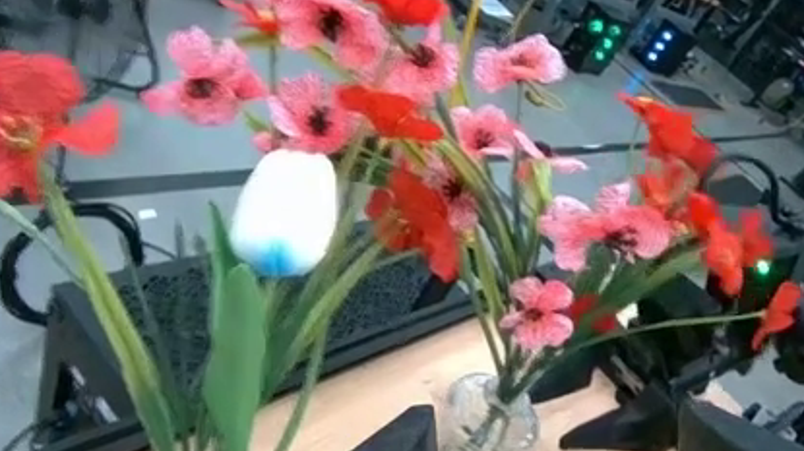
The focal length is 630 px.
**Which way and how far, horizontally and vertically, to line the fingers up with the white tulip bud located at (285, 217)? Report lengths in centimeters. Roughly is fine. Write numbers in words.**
eight centimetres to the left, one centimetre up

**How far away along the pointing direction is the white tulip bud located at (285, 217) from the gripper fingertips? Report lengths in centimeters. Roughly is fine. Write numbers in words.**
twelve centimetres

